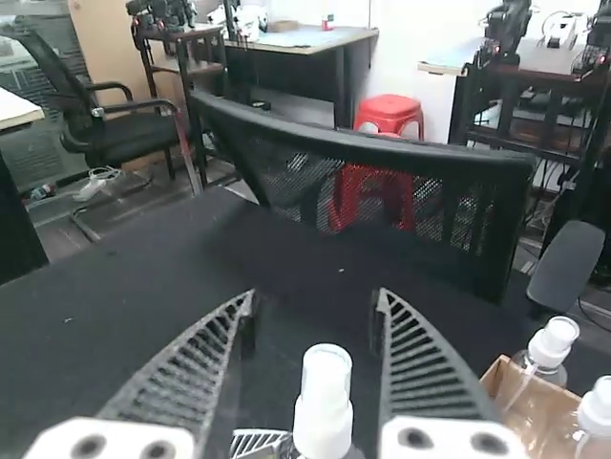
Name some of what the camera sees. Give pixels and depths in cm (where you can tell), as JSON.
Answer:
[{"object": "box", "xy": [504, 379]}, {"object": "black mesh chair", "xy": [383, 191]}, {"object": "red stool", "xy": [387, 115], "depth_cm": 209.9}]

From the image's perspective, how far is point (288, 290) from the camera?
52.3cm

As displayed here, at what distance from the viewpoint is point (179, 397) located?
8.8cm

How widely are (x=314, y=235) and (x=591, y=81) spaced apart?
96.5 cm

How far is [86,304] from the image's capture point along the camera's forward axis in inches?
20.87

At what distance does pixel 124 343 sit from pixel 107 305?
7.2cm

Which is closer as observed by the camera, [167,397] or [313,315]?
[167,397]

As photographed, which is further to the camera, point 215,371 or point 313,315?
point 313,315

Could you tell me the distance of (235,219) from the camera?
0.65m

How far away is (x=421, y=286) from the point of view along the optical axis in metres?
0.51

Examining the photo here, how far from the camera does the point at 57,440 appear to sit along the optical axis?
72 millimetres

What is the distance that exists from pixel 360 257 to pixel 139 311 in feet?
0.91

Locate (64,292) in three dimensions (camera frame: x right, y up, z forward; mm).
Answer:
(-298, -84, 551)

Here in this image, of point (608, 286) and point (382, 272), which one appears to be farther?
point (608, 286)

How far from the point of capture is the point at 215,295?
1.724ft

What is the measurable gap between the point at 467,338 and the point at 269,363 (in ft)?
0.68

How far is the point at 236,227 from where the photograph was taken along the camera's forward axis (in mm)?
636

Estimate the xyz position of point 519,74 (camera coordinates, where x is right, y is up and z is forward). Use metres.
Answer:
(0.608, 0.419, 1.205)
